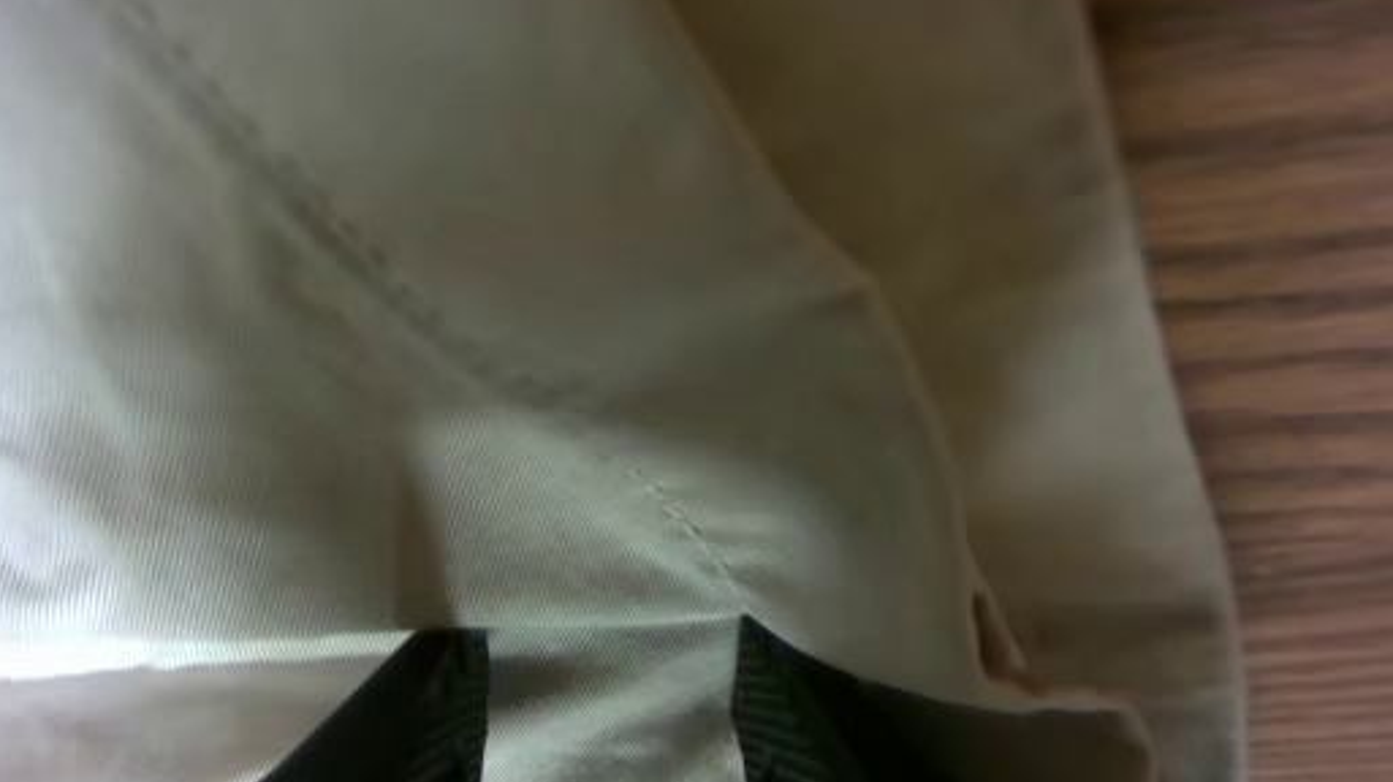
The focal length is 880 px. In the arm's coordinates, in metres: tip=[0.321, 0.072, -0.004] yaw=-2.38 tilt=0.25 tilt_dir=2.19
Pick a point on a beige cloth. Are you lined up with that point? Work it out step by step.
Beige cloth: at (321, 332)
Going straight down, the gripper lands at: (609, 656)
Error right in the picture: about -0.023 m
Error up in the picture: about 0.043 m
Picture right, in the arm's axes = (cos(yaw), sin(yaw)) = (cos(-2.38), sin(-2.38)) = (-0.724, -0.690)
Picture up, in the arm's axes = (-sin(yaw), cos(yaw)) = (0.690, -0.724)
Move = error right * picture right + error up * picture up = -0.023 * (-0.724, -0.690) + 0.043 * (0.690, -0.724) = (0.046, -0.015) m
Target = tip + move = (0.321, 0.072) + (0.046, -0.015) = (0.367, 0.057) m
Distance to move = sqrt(0.046^2 + (-0.015)^2) = 0.048 m
Lined up (within 0.02 m)? 0.048 >= 0.02, so no
